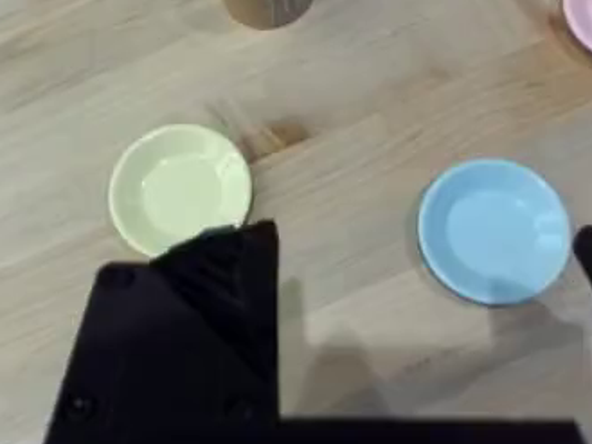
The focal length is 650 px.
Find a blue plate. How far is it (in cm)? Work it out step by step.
Location: (493, 230)
Edge pixels: (493, 159), (493, 304)
Size in pixels = 304 − 159 = 145 px
Physical size ≈ 7.9 cm
Distance from the camera = focal length × physical size ÷ size in pixels = 650 × 7.9 ÷ 145 = 35.4 cm
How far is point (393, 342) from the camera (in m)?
0.344
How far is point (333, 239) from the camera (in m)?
0.361
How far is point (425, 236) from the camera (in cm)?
34.8
